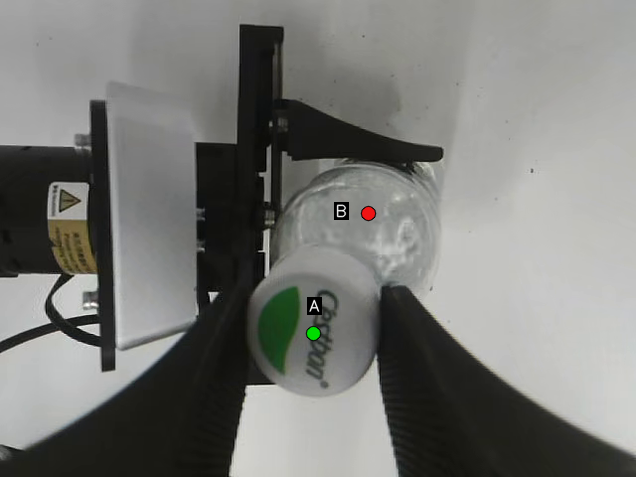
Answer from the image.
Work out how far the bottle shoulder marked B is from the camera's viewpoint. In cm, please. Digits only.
16.8
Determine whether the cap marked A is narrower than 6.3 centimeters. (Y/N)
Y.
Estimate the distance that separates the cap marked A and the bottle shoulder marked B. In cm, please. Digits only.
6.9
